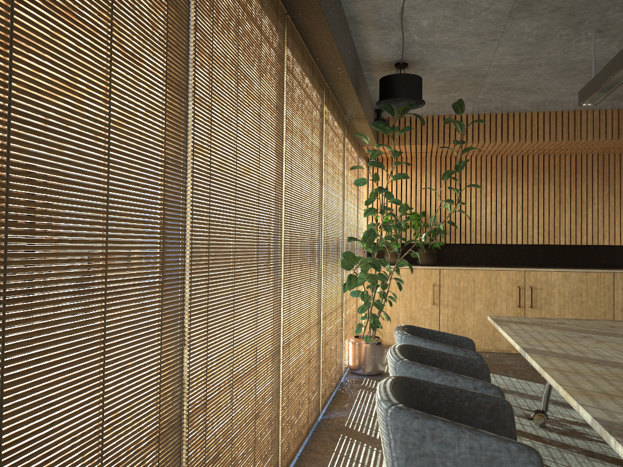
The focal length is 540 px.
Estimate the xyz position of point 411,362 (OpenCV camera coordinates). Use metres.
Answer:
(0.56, 0.72, 3.00)

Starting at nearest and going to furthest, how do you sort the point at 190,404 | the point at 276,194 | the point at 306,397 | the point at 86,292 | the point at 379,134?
the point at 86,292 → the point at 190,404 → the point at 276,194 → the point at 306,397 → the point at 379,134

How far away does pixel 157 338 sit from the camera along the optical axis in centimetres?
183

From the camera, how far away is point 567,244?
852 cm

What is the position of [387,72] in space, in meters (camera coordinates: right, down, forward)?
(0.84, -1.79, 5.96)

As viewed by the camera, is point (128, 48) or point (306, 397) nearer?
point (128, 48)

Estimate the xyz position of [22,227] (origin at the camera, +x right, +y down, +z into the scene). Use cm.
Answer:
(-64, -1, 119)

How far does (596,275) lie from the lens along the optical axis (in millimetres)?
7863

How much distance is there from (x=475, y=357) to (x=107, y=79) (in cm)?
307

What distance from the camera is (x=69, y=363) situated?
1.36 metres

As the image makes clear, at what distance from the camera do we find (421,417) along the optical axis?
2.08m

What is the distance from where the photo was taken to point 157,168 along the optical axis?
1.81 metres

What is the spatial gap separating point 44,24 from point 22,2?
8cm

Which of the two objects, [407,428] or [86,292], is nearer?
[86,292]

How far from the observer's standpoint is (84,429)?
1.42 metres

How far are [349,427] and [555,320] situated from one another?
2.03 metres

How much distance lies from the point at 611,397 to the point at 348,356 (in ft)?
15.3

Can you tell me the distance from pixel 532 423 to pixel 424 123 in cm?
301

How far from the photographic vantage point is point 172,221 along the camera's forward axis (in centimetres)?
192

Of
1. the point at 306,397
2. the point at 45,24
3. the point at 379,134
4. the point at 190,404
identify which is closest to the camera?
the point at 45,24

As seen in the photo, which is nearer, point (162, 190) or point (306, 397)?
point (162, 190)

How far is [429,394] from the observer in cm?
262

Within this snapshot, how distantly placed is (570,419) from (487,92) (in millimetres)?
3868
